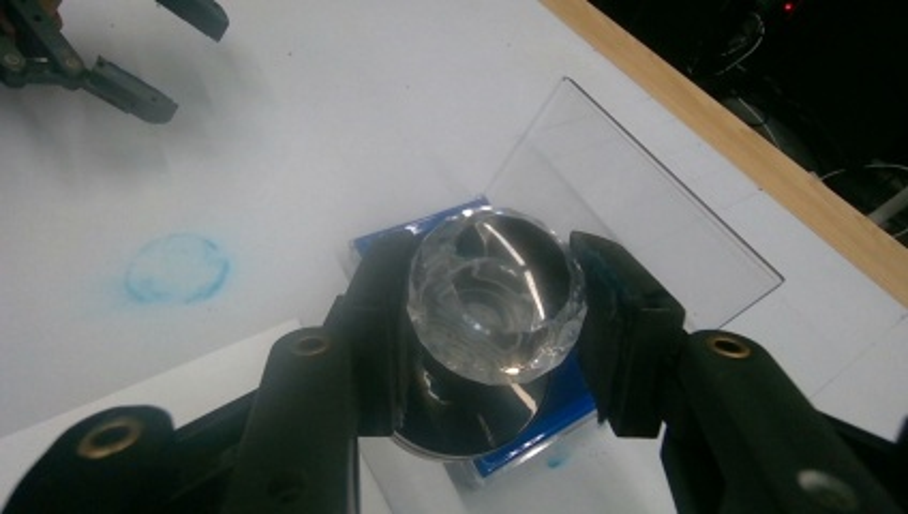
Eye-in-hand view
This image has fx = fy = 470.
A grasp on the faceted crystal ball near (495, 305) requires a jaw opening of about 35 mm.
